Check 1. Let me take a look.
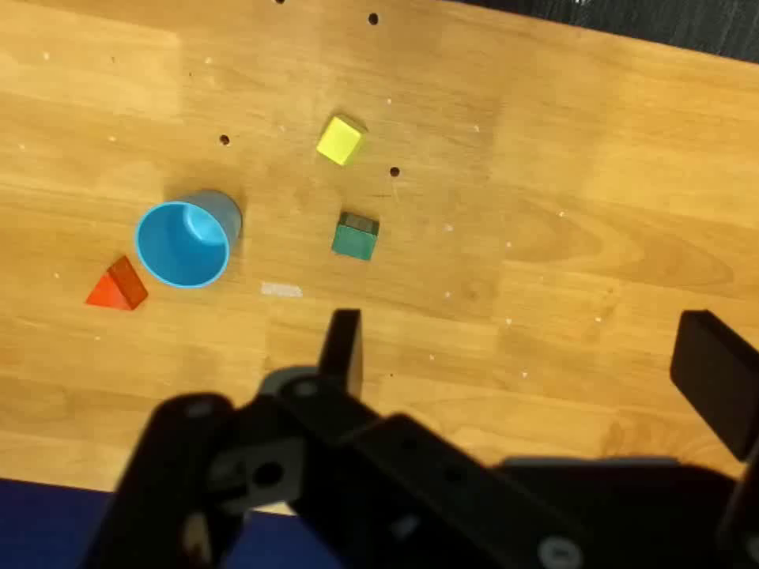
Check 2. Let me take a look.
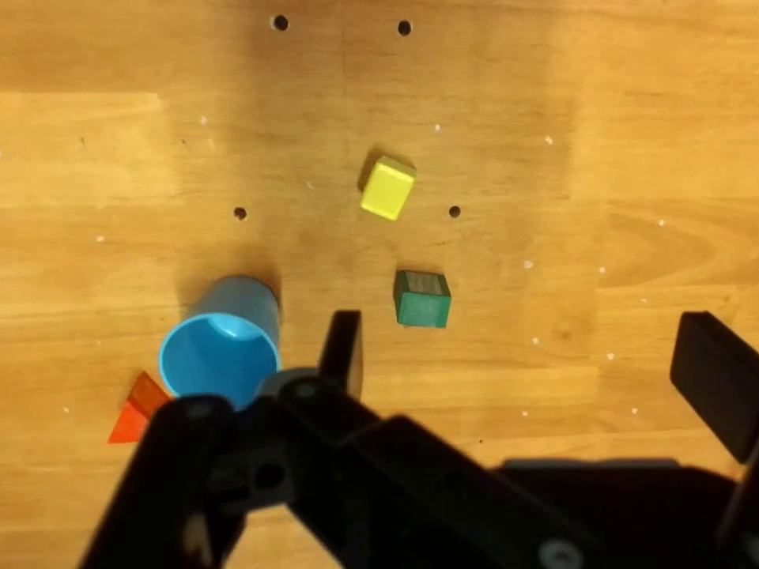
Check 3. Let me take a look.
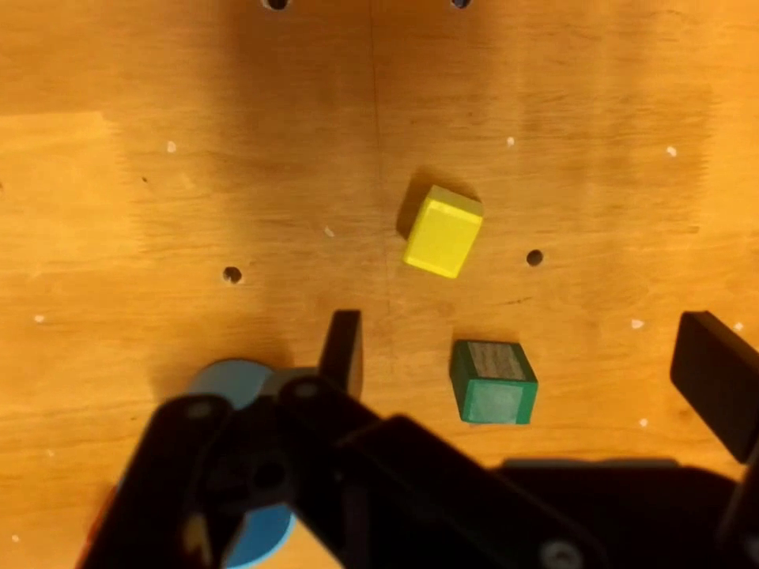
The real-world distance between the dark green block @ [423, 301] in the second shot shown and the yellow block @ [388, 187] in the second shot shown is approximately 3.4 in.
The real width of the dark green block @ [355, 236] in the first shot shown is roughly 1.5 in.
